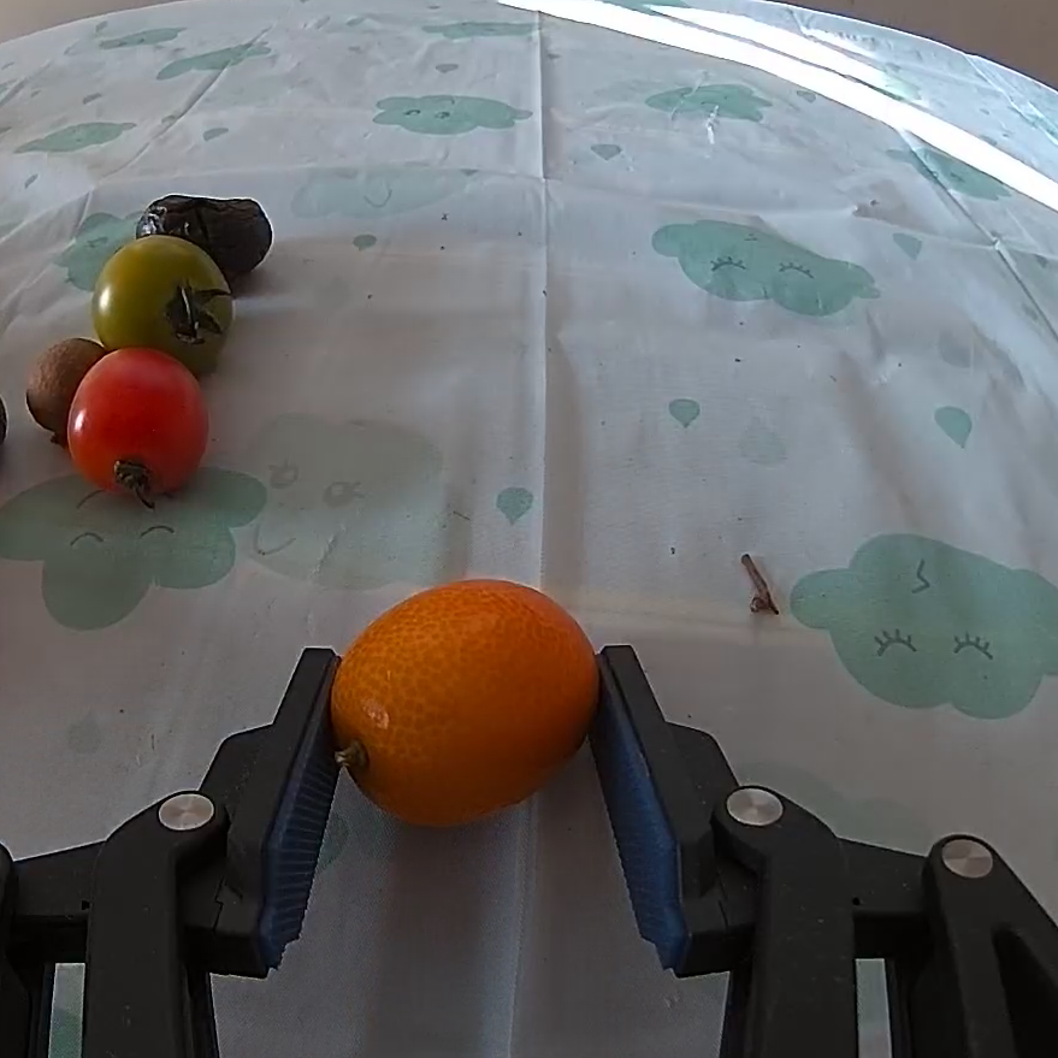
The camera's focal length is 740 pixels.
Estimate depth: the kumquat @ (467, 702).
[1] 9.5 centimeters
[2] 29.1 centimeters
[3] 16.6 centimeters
1
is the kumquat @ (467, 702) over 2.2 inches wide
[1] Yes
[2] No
2
